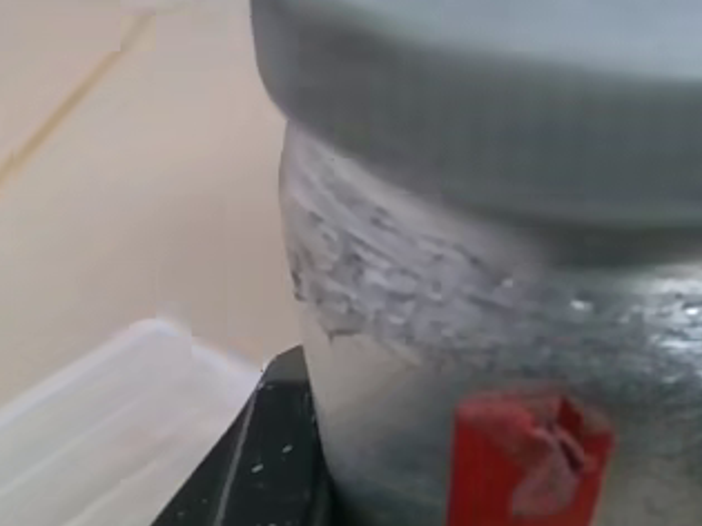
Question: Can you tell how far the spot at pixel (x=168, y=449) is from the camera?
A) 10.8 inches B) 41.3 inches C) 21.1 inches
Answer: A

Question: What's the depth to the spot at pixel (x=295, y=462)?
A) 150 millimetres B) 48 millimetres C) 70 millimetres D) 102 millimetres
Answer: C

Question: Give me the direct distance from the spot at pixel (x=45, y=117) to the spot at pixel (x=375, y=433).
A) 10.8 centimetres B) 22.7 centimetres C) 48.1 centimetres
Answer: C

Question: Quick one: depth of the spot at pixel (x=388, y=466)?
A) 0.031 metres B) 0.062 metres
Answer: B

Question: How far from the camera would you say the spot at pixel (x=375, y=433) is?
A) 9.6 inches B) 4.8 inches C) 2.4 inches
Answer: C

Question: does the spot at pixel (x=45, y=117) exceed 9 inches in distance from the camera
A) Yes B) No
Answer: A

